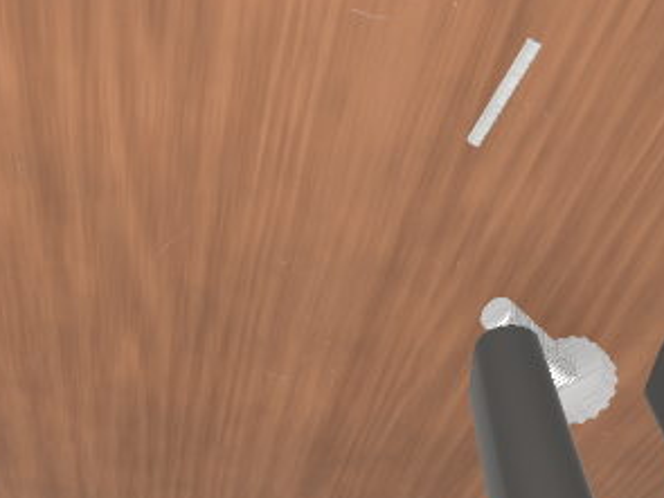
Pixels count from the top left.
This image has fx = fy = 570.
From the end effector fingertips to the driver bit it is 0.163 m.
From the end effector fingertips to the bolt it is 0.220 m.
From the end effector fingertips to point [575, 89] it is 0.175 m.
